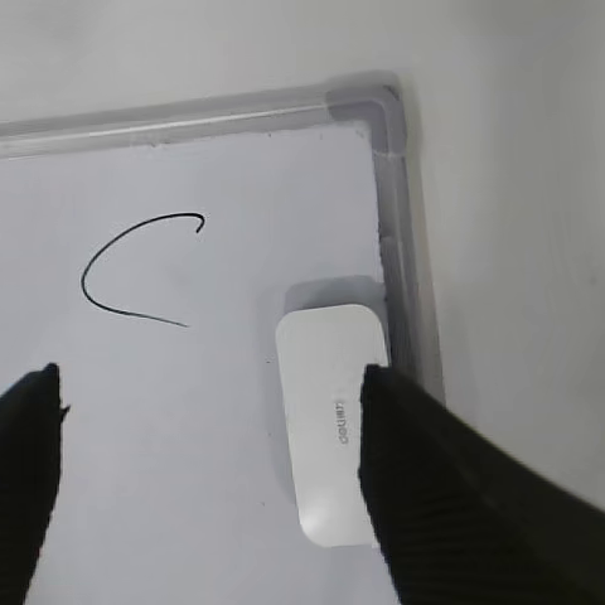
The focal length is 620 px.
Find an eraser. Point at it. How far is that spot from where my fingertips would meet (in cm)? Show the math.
Where the fingertips would meet: at (207, 409), depth ≈ 12.1 cm
Eraser: at (334, 422), depth ≈ 34.2 cm
Forward = object depth − fingertip depth = 34.2 − 12.1 = 22.1 cm
Right of the fingertips ≈ 6.8 cm
Down from the fingertips ≈ 5.4 cm
Distance = √(forward² + right² + down²) = √(22.1² + 6.8² + 5.4²) = 23.7 cm
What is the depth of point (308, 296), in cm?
38.4
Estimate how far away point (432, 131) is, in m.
0.381
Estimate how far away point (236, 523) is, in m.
0.380
